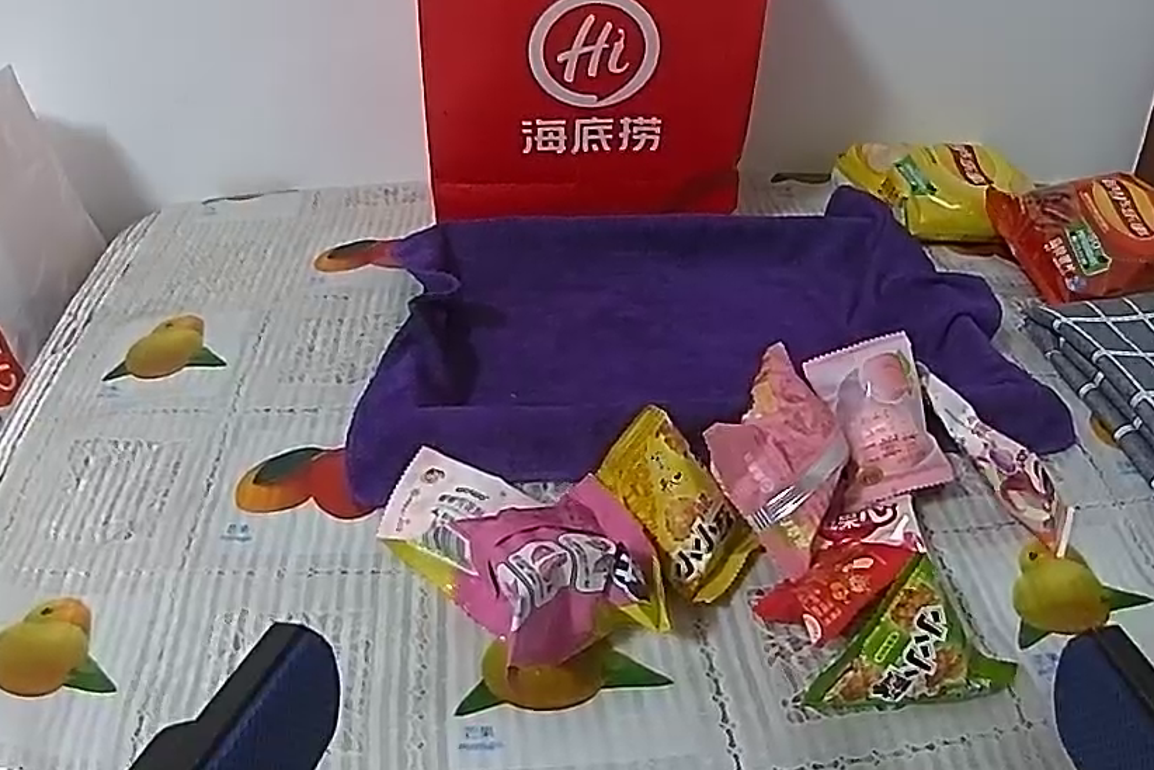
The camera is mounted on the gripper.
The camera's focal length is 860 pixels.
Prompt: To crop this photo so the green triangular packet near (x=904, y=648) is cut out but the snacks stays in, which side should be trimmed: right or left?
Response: right

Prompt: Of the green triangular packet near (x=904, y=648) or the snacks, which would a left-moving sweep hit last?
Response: the snacks

